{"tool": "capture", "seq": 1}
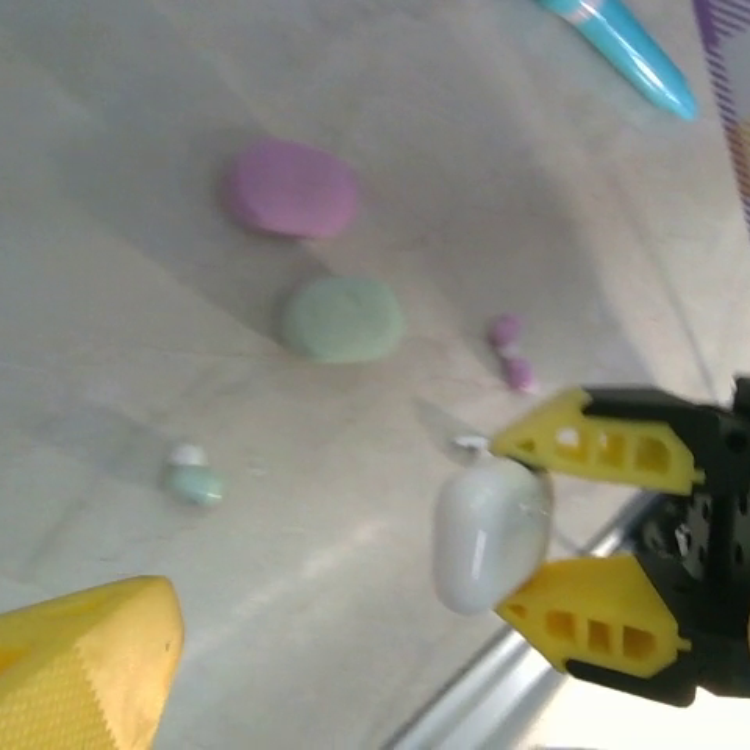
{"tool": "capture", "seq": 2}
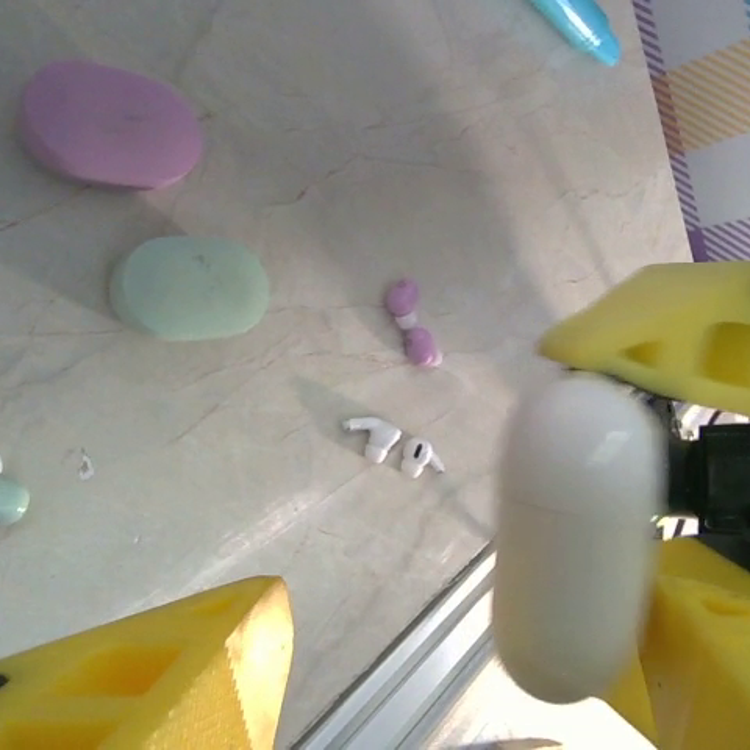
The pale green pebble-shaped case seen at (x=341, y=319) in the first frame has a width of 40 millimeters.
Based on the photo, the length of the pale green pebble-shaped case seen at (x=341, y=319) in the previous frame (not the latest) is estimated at 60 millimeters.
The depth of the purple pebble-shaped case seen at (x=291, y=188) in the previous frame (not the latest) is 277 millimeters.
